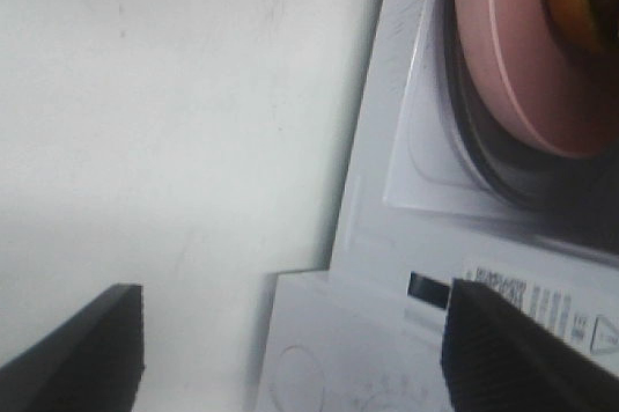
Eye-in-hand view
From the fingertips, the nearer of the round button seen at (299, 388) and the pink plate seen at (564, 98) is the round button.
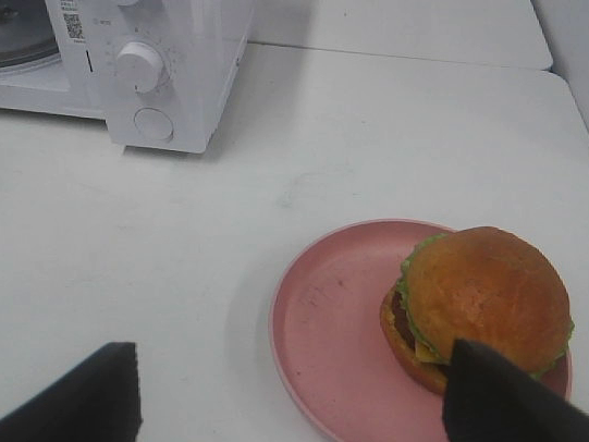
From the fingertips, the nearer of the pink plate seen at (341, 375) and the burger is the burger.
